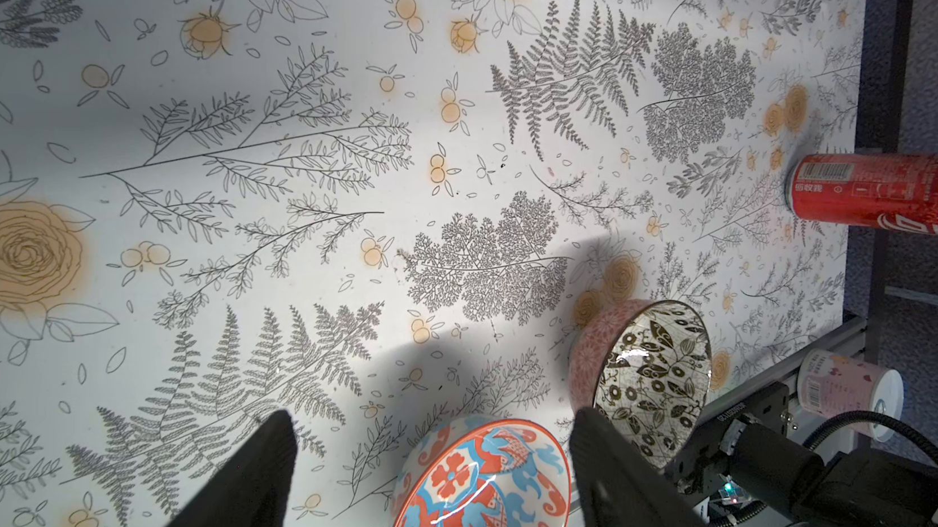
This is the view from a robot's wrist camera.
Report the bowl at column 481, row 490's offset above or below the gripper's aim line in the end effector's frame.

19.2 cm down.

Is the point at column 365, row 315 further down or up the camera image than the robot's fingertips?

Up.

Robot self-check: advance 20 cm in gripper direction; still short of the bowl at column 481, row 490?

Nope.

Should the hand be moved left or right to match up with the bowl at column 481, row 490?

Right!

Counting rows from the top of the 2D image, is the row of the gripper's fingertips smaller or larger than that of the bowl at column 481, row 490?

Smaller.

